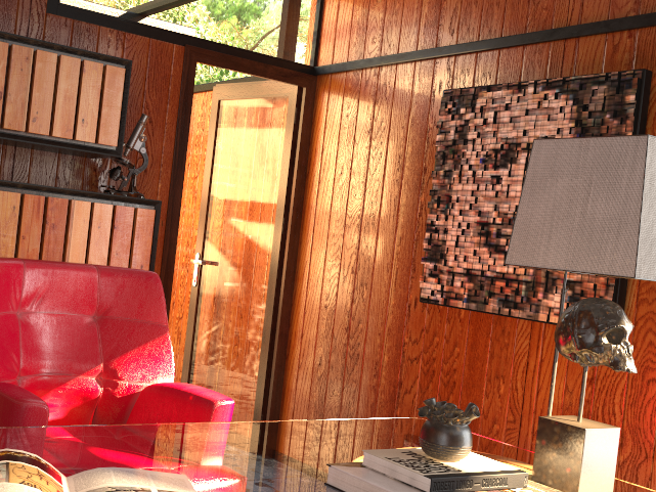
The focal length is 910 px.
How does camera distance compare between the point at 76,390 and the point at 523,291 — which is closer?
the point at 76,390

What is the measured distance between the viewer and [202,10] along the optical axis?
4.13 m

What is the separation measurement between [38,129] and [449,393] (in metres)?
1.89

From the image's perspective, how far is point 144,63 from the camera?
3945mm

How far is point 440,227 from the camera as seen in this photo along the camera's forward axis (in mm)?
3669

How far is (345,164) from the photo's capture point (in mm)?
4283

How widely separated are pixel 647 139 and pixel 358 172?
248 cm

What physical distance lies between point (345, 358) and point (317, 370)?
0.70ft

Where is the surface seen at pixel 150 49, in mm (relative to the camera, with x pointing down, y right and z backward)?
(-865, -779, -3961)

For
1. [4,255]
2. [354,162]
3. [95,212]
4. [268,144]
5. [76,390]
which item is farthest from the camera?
[268,144]

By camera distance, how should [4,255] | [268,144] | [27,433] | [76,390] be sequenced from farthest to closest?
[268,144], [4,255], [76,390], [27,433]

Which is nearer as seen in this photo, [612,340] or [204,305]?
[612,340]

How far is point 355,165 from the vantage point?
4224 mm

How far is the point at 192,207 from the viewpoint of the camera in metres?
5.39

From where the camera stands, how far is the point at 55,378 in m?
2.66

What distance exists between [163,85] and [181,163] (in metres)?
0.35

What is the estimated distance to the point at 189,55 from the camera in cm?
407

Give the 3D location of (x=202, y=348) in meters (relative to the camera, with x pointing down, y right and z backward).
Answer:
(0.56, -0.68, -4.88)

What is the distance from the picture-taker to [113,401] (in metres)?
2.69

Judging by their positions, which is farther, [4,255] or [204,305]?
[204,305]

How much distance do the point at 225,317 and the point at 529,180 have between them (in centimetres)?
301

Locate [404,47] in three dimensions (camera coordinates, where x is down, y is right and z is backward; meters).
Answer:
(-0.87, 0.33, -4.03)

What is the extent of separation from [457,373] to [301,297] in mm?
1094
